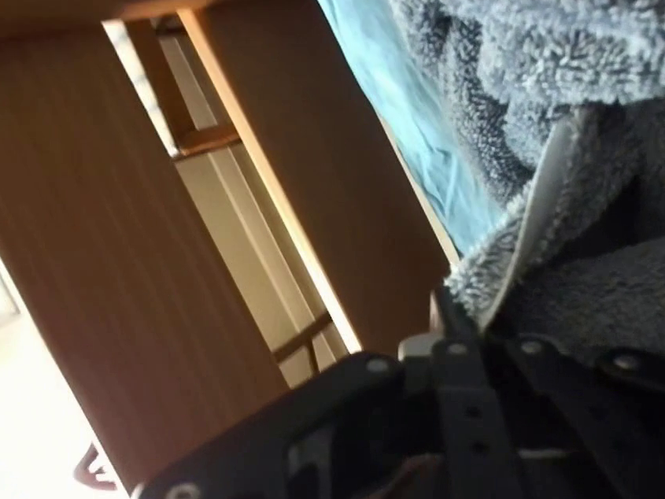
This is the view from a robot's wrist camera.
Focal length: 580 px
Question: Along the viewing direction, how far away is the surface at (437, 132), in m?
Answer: 0.389 m

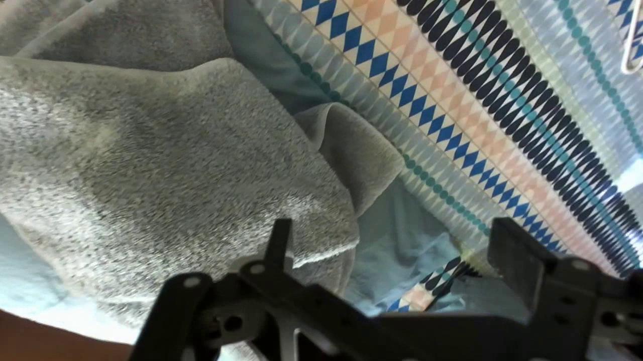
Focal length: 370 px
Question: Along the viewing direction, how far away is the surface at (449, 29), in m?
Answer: 0.505 m

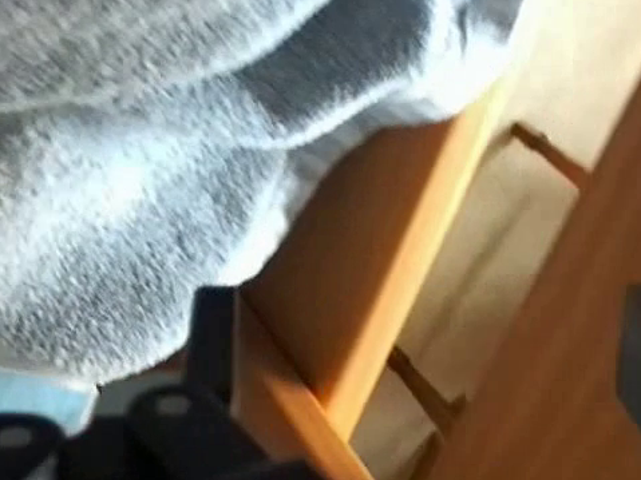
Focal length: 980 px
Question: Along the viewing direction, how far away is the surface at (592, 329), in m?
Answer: 0.362 m

